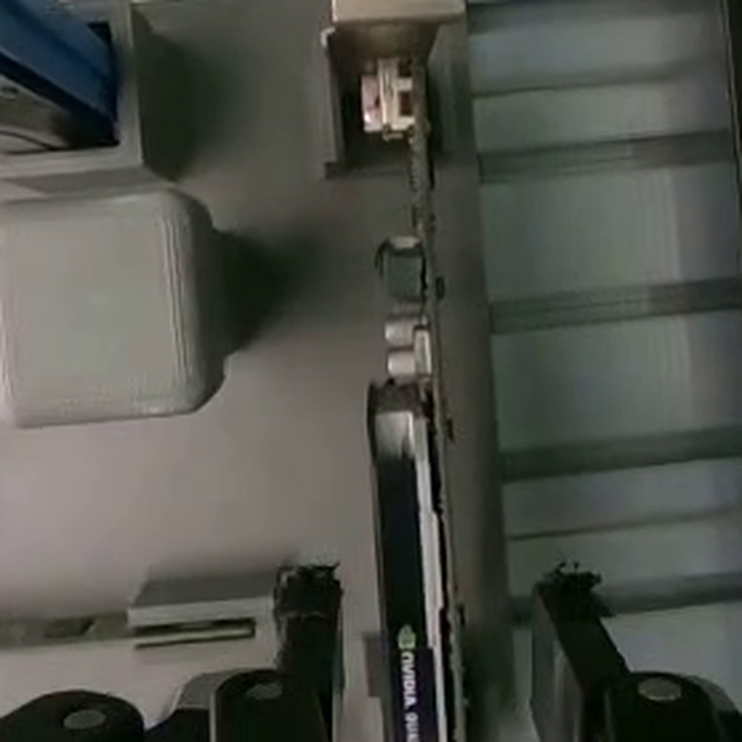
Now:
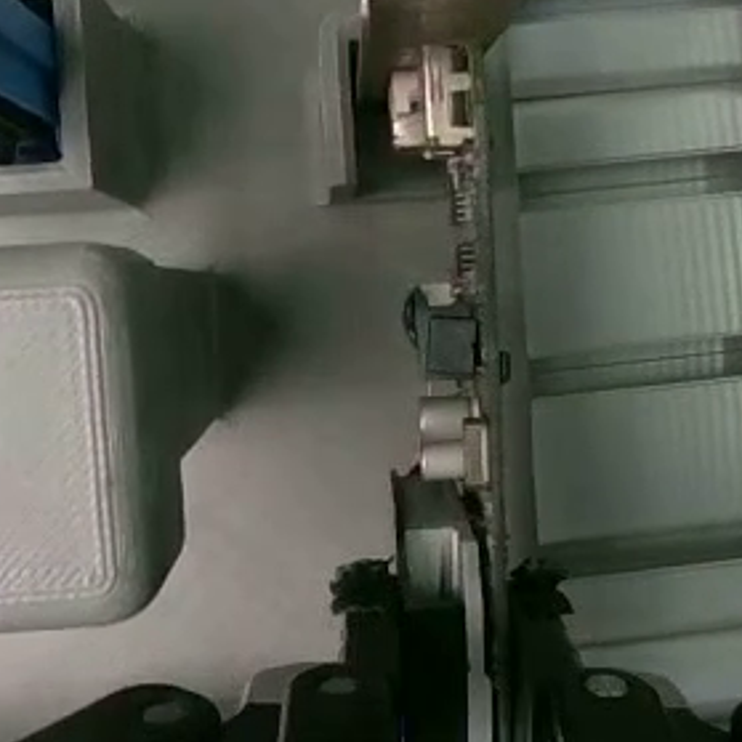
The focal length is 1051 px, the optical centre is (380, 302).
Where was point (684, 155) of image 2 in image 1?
[616, 138]
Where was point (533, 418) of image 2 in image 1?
[492, 350]
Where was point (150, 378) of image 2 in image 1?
[201, 275]
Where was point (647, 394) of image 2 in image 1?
[582, 332]
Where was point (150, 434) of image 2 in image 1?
[202, 307]
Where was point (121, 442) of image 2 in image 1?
[186, 309]
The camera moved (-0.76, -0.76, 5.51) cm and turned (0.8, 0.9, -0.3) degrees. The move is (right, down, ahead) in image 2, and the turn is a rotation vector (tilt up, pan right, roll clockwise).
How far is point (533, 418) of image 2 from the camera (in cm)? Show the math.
In image 1: (492, 350)
Lens distortion: small
Without the rotation = (492, 350) rotated by (-0.8, -0.9, 0.3) degrees = (475, 365)
Shift in x = 475 - 533 = -58 px
Pixels from centre = 475 - 380 = 95 px
Depth = (focal length × move right - pixels from centre × move ahead) / shift = (1051 × (-0.76) - 95 × 5.51) / (-58) = (-798.76 - 523.45) / (-58) = -1322.21 / (-58) = 22.8 cm
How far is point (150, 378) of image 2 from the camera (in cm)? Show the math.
In image 1: (201, 275)
Lens distortion: small
Without the rotation = (201, 275) rotated by (-0.8, -0.9, 0.3) degrees = (184, 289)
Shift in y = 289 - 378 = -89 px
Pixels from centre = 289 - 302 = -13 px
Depth = (focal length × move down - pixels from centre × move ahead) / shift = (1051 × (-0.76) - (-13) × 5.51) / (-89) = (-798.76 - (-71.63)) / (-89) = -727.13 / (-89) = 8.2 cm
